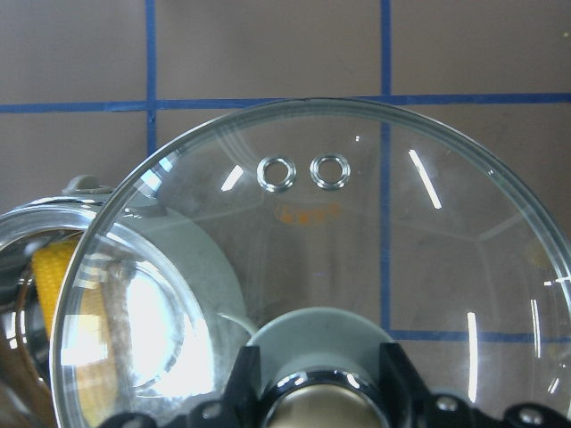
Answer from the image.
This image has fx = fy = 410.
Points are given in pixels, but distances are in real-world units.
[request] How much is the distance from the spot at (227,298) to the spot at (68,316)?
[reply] Somewhere around 3.8 in.
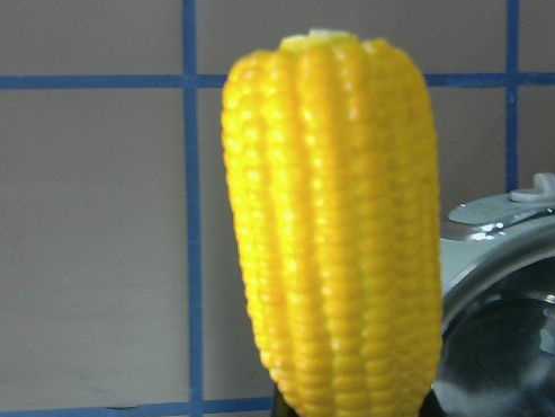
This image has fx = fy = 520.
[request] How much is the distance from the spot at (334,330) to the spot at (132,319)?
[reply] Somewhere around 11.9 in.
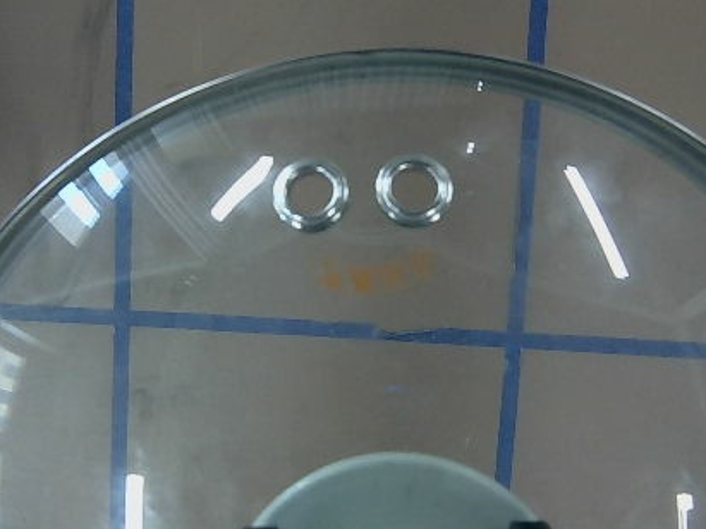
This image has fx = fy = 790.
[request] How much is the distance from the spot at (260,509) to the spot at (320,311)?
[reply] Somewhere around 4.8 in.
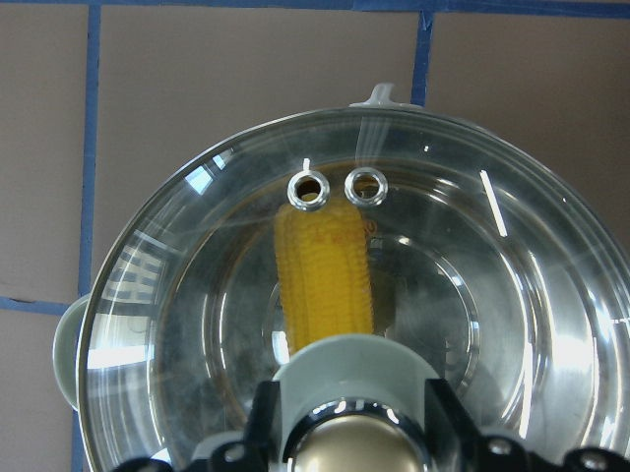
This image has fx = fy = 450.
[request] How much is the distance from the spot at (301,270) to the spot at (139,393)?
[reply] Somewhere around 3.8 in.
